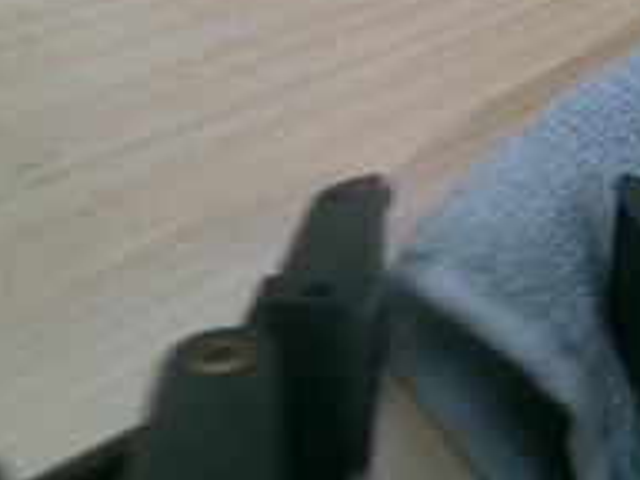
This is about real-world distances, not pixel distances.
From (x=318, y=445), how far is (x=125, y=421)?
0.037 metres

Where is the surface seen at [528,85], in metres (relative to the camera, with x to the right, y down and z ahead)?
(0.043, -0.032, 0.143)

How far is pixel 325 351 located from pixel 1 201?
2.51 inches

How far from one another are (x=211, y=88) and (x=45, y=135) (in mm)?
27

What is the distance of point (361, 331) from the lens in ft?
0.247

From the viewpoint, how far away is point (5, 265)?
10.9 centimetres

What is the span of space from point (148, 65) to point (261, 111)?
2.1 cm

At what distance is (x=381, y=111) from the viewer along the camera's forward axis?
0.436 feet

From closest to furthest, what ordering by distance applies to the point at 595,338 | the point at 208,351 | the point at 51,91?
the point at 208,351 → the point at 595,338 → the point at 51,91

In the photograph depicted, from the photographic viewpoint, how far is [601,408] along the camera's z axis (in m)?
0.087

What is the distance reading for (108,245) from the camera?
0.113 meters

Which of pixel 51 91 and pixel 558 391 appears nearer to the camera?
pixel 558 391

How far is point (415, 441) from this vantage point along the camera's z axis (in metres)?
0.090

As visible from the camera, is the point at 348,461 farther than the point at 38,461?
No

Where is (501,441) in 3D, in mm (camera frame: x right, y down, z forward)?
(23, 25, 89)

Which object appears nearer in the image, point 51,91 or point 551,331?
point 551,331

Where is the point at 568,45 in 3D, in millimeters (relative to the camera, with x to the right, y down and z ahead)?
(55, -43, 151)

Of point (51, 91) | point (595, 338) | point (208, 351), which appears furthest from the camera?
point (51, 91)

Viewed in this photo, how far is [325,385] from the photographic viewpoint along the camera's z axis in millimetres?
73

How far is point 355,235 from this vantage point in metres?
0.085

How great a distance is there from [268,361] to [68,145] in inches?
2.61

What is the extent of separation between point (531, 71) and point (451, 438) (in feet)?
0.282

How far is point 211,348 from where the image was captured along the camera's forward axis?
0.071 m
